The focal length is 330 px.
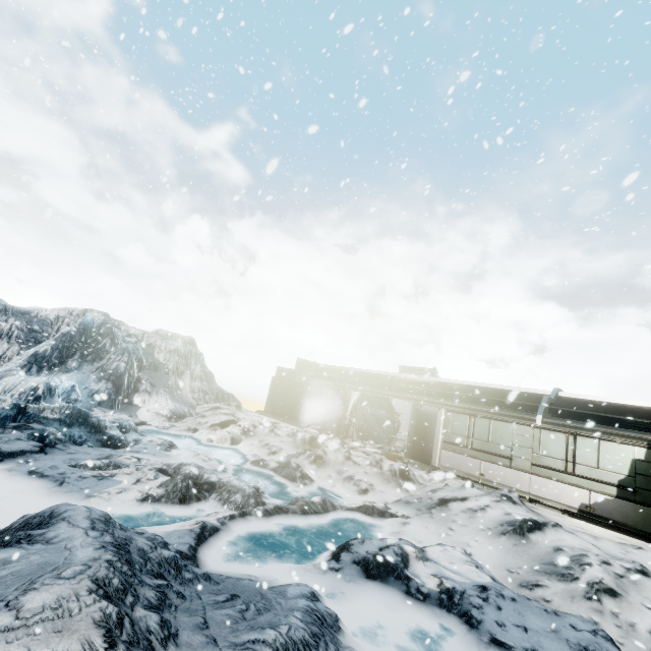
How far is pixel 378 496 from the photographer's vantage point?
11.6 m

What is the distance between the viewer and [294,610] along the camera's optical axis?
459 cm

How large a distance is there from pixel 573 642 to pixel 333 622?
4.25 m

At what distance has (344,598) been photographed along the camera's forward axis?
5734 millimetres

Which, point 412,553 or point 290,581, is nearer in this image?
point 290,581

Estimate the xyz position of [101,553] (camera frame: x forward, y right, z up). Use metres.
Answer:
(3.09, -2.13, -2.17)

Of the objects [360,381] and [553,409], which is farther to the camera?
[360,381]

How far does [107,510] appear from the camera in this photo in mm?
7141

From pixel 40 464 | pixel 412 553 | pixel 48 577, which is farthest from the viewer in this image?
pixel 40 464

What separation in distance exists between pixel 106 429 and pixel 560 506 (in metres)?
16.6

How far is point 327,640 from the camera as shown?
171 inches

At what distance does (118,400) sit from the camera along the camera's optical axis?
61.6 feet

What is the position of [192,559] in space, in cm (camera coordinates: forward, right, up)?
(566, -231, -408)

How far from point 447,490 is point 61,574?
12248 millimetres

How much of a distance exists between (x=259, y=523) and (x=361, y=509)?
11.7ft

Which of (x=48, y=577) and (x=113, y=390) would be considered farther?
(x=113, y=390)

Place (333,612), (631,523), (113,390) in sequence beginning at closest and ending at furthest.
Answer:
(333,612)
(631,523)
(113,390)

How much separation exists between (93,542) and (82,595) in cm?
85

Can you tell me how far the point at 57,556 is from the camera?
115 inches

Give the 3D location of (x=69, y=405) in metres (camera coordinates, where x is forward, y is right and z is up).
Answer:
(11.36, -8.93, -2.79)

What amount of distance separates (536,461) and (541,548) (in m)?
4.92

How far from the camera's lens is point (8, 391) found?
14289 millimetres

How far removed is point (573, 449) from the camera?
11.9 metres
